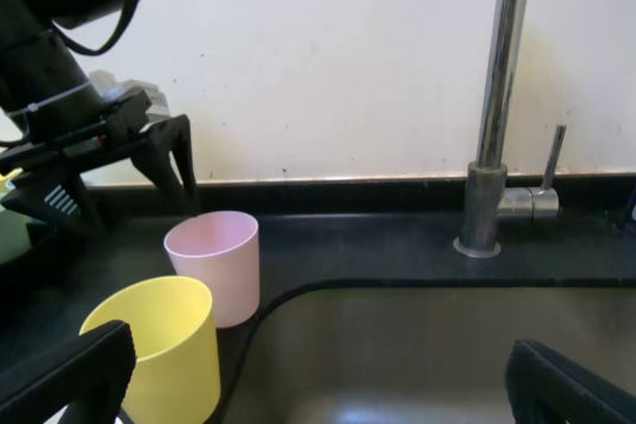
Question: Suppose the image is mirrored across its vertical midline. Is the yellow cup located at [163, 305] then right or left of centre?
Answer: Right.

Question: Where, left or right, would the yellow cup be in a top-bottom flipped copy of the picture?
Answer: Left.

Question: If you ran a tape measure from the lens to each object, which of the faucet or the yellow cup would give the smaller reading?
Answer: The yellow cup.

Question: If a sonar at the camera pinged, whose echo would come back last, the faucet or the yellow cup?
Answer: The faucet.

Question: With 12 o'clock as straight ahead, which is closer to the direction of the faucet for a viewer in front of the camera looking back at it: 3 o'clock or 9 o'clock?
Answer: 9 o'clock.

